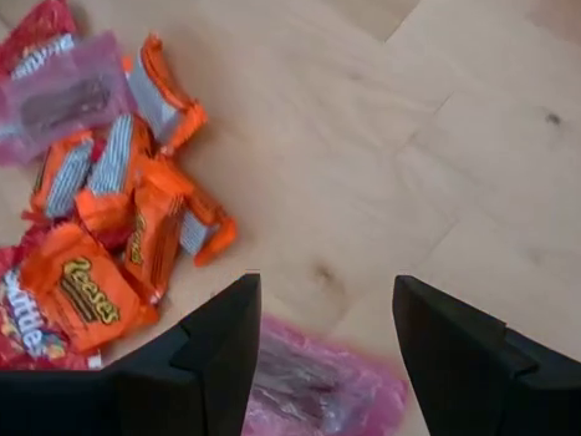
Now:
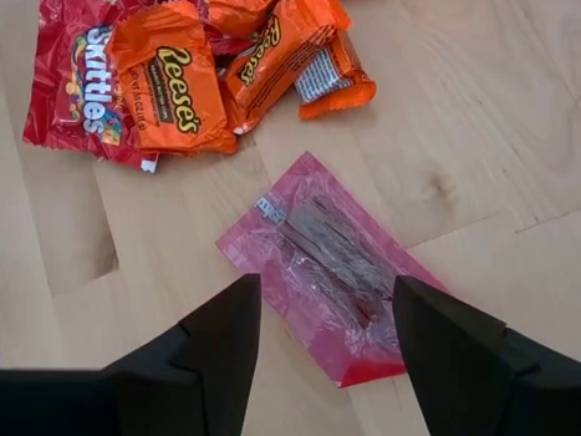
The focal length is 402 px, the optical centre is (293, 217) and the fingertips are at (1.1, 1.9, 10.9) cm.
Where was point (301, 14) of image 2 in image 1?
[155, 195]
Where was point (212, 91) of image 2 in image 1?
[117, 280]
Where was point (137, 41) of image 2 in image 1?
[43, 269]
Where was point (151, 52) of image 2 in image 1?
[58, 271]
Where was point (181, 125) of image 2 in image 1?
[104, 318]
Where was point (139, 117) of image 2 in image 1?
[69, 328]
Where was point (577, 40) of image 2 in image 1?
[374, 113]
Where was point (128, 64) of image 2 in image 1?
[44, 288]
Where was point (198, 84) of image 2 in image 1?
[104, 279]
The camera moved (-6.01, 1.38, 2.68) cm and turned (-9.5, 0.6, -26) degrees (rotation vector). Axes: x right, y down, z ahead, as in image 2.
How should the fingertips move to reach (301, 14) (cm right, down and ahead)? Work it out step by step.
Same point in image 1: (155, 195)
Lens distortion: small
Without the rotation = (155, 195) rotated by (9.5, -0.6, 26) degrees = (185, 67)
Disparity in x = 185 - 301 = -116 px
Pixels from centre = 185 - 293 = -108 px
Depth = (focal length × move right - pixels from centre × move ahead) / disparity = (402 × (-6.01) - (-108) × 2.68) / (-116) = (-2416.02 - (-289.44)) / (-116) = -2126.58 / (-116) = 18.3 cm
Right of the camera = (x - centre x) × depth / focal length = (301 - 293) × 18.3 / 402 = 0.4 cm
Down from the camera = (y - centre y) × depth / focal length = (14 - 217) × 18.3 / 402 = -9.2 cm
From the fingertips = (right, down, depth) - fingertips = (0.4, -9.2, 18.3) - (1.1, 1.9, 10.9) = (-0.7, -11.1, 7.4) cm
Between the fingers? no
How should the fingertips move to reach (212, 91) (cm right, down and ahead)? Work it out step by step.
Same point in image 1: (117, 280)
Lens distortion: small
Without the rotation = (117, 280) rotated by (9.5, -0.6, 26) degrees = (116, 130)
Disparity in x = 116 - 212 = -96 px
Pixels from centre = 116 - 293 = -177 px
Depth = (focal length × move right - pixels from centre × move ahead) / disparity = (402 × (-6.01) - (-177) × 2.68) / (-96) = (-2416.02 - (-474.36)) / (-96) = -1941.66 / (-96) = 20.2 cm
Right of the camera = (x - centre x) × depth / focal length = (212 - 293) × 20.2 / 402 = -4.1 cm
Down from the camera = (y - centre y) × depth / focal length = (91 - 217) × 20.2 / 402 = -6.3 cm
From the fingertips = (right, down, depth) - fingertips = (-4.1, -6.3, 20.2) - (1.1, 1.9, 10.9) = (-5.2, -8.2, 9.3) cm
Between the fingers? no
